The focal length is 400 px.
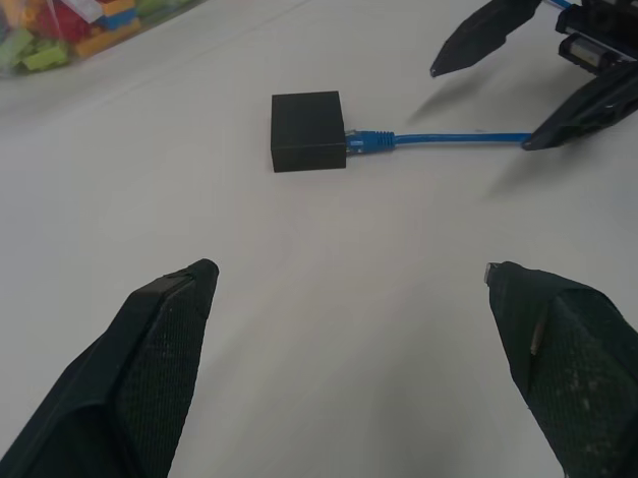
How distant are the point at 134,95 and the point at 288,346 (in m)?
0.240

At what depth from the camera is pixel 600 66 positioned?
20.7 cm

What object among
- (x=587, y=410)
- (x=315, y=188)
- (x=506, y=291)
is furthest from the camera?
(x=315, y=188)

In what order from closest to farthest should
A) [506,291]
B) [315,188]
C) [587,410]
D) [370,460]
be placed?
[587,410], [506,291], [370,460], [315,188]

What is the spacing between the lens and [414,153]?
25.1 centimetres

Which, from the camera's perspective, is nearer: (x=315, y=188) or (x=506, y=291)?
(x=506, y=291)

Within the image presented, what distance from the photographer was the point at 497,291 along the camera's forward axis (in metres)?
0.095

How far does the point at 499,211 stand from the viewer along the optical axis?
22.2 centimetres

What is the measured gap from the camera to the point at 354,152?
248 mm

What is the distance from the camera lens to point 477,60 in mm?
250

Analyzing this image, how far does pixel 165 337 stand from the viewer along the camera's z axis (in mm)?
72

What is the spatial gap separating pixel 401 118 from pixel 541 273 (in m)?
0.202

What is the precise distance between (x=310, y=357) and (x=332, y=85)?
0.662 ft

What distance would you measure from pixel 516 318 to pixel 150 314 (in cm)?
7.2

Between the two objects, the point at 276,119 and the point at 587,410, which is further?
the point at 276,119

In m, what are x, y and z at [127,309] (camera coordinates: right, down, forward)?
(-0.034, 0.013, 0.071)

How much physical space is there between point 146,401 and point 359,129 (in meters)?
0.227

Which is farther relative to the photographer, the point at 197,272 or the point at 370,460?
the point at 370,460

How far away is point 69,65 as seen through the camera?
0.329 m

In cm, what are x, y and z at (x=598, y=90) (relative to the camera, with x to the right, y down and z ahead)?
(13.4, -7.1, 19.0)

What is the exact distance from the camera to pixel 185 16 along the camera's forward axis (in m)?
0.379

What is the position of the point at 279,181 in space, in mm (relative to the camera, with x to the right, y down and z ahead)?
(-24, -34, 239)
